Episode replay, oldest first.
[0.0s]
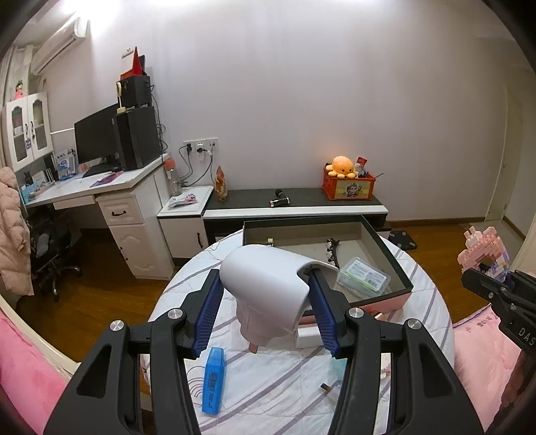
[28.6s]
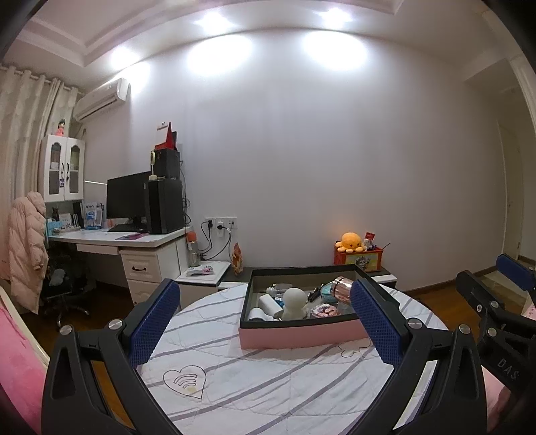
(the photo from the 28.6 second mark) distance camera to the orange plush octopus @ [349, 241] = 1291 mm
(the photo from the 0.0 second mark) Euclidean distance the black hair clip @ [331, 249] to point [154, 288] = 1238 mm
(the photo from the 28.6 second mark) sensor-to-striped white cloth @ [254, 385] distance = 210 mm
